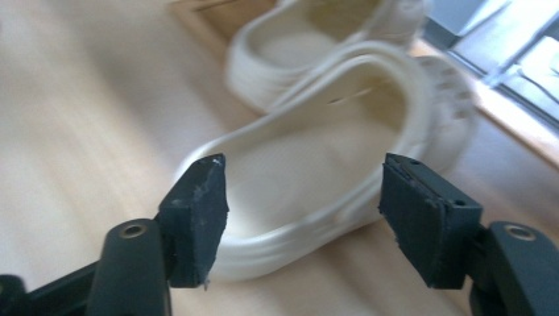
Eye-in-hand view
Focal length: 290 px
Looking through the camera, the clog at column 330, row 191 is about 0.221m away.
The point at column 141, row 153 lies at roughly 0.229m from the camera.
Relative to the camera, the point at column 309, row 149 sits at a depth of 0.233m.
